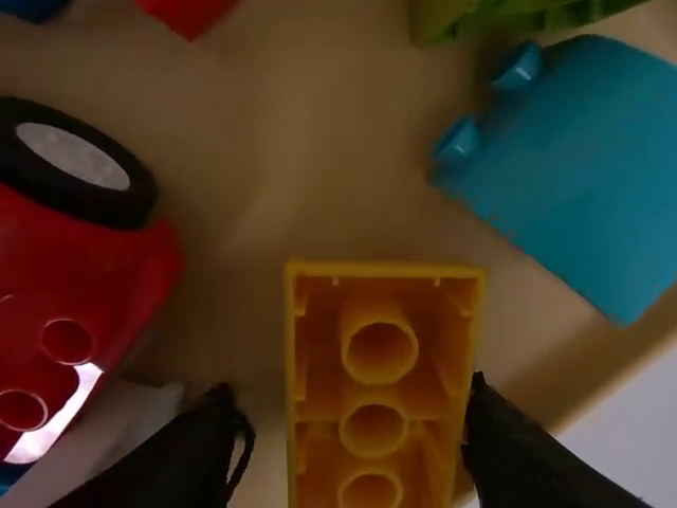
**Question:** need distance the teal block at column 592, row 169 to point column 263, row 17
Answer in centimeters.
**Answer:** ~6 centimetres

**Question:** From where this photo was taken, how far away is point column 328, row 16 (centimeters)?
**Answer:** ~7 centimetres

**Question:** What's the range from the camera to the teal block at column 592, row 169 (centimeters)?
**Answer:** ~6 centimetres

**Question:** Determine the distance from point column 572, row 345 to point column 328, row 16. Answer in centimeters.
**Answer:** ~9 centimetres

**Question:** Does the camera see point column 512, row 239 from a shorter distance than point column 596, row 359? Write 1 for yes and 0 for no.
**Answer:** 1

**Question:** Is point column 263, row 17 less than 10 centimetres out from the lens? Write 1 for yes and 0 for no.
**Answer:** 1

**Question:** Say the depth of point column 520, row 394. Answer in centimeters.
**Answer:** ~10 centimetres

